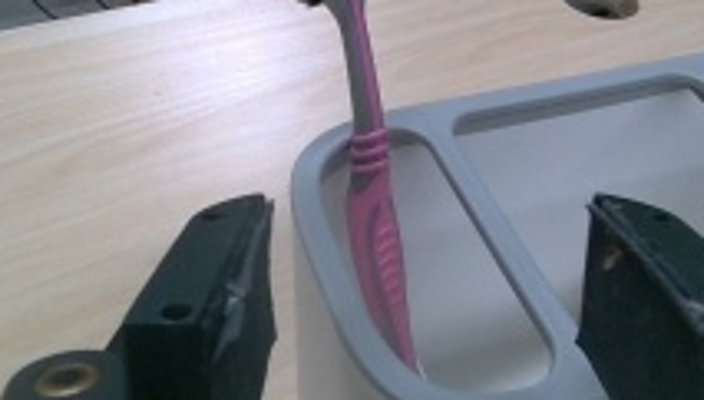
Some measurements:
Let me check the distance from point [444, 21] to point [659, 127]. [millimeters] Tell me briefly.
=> A straight line from point [444, 21] to point [659, 127] would be 224 millimetres long.
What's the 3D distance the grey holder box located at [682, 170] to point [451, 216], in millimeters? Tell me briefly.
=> Between the grey holder box located at [682, 170] and point [451, 216], the distance is 87 millimetres.
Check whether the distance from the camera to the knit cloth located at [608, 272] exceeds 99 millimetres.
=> I don't see any knit cloth in this image.
